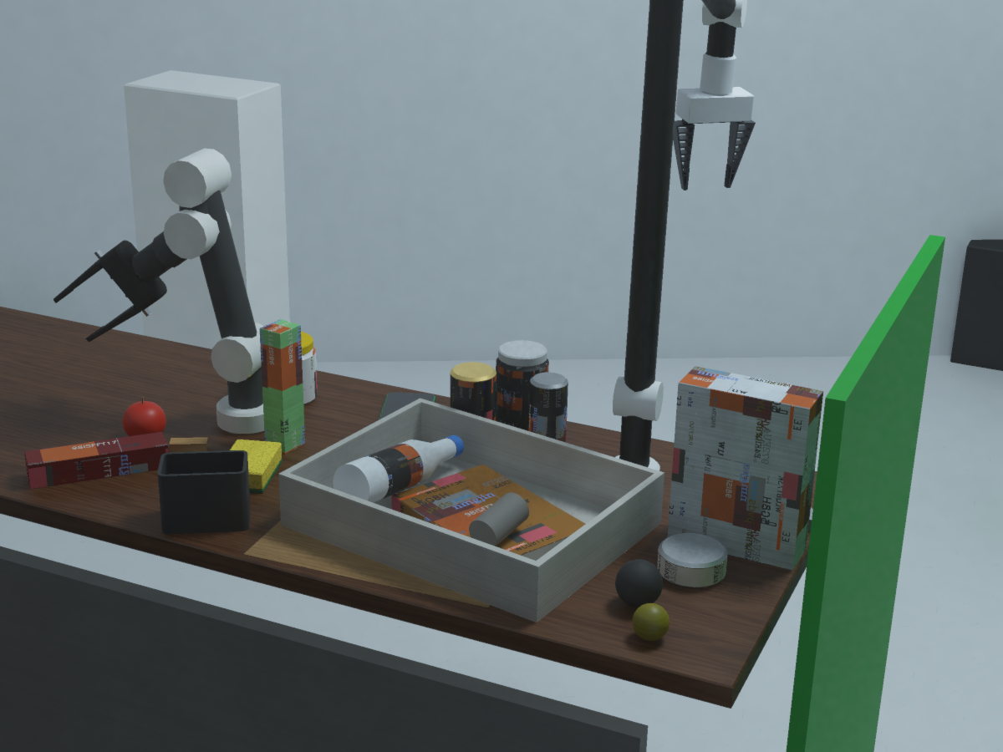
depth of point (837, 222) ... 14.8 feet
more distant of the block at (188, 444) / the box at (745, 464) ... the block
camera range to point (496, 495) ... 6.6 feet
